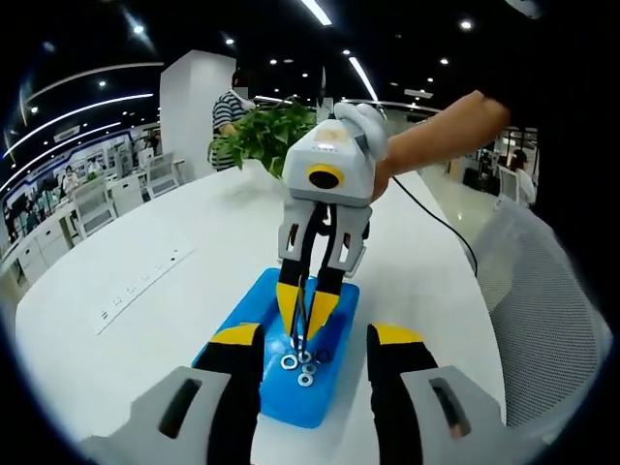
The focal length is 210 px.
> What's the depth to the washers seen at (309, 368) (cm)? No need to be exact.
19 cm
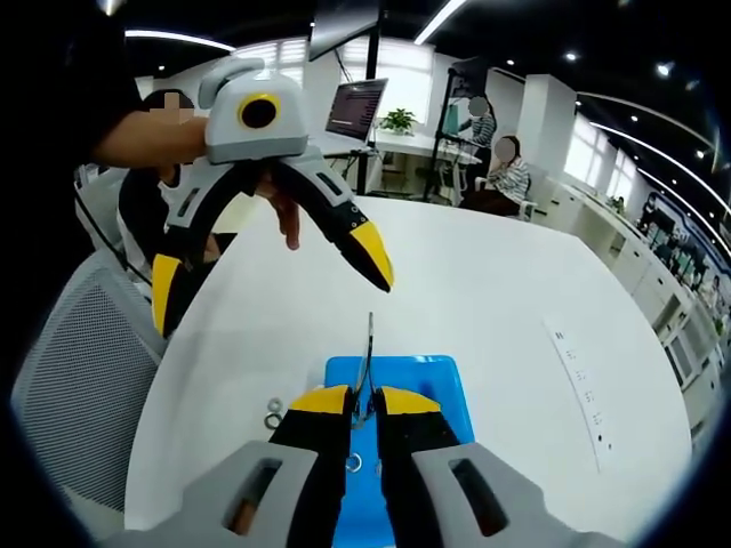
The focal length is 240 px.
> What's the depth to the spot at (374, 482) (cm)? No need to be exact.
16 cm
